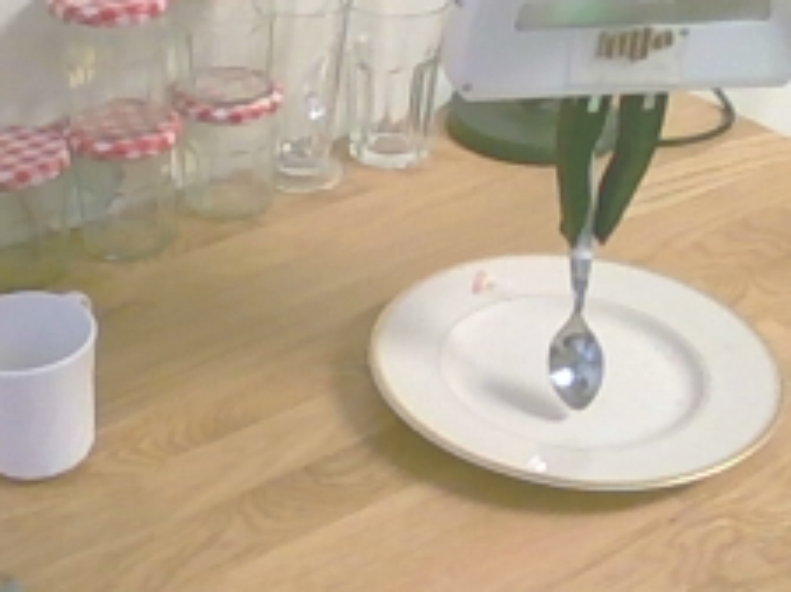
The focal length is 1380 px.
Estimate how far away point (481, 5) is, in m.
0.70
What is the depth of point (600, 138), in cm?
76.6
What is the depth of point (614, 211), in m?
0.80
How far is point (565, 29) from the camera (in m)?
0.72
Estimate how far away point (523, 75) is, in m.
0.73
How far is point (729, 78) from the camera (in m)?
0.75
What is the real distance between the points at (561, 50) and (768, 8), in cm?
11.2
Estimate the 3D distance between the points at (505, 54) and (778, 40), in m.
0.15
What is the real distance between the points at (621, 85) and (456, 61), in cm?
9.4
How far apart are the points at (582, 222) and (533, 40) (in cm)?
12.4
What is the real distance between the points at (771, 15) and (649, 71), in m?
0.07
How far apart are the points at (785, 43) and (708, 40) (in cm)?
4.4
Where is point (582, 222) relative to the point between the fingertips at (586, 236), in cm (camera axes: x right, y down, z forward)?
-0.7, -0.6, -1.9
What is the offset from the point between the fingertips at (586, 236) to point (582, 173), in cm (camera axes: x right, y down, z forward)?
-1.2, -3.0, -3.9
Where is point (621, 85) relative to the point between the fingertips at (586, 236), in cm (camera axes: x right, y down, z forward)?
0.0, -7.1, -7.6
